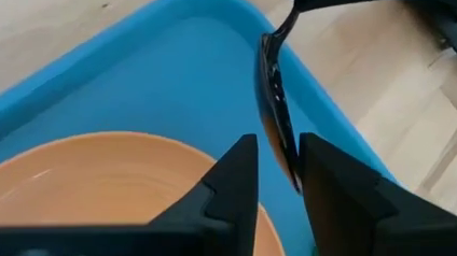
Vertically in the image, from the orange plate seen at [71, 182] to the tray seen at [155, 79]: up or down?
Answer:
up
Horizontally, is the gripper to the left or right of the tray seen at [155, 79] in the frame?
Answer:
right
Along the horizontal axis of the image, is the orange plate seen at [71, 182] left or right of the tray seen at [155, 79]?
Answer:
left
